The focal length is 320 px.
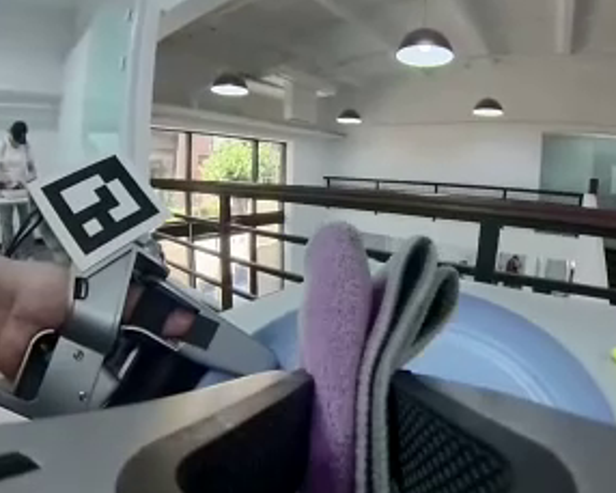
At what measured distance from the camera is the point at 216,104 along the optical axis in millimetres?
5374

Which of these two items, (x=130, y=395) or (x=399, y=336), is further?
(x=130, y=395)

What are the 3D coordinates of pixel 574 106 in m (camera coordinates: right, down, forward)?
(4.762, -2.490, 4.365)

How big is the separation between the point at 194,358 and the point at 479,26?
589.9 cm

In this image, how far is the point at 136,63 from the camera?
1.846m

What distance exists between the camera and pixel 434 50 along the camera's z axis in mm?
2312

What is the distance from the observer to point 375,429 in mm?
98

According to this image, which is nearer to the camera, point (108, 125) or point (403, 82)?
point (108, 125)

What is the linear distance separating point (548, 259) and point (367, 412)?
6.384 m

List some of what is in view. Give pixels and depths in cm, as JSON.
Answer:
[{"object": "cloth", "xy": [358, 377], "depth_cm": 10.1}]

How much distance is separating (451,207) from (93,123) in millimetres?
2201

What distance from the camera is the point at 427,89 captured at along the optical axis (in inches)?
230.53

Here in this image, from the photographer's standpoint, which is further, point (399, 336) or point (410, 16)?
point (410, 16)

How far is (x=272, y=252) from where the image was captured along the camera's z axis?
7.333m

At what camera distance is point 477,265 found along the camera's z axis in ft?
3.063

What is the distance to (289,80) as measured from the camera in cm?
480.1

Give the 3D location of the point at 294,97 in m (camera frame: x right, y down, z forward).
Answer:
(-0.268, -2.378, 4.928)

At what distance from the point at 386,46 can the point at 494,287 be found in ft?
18.388
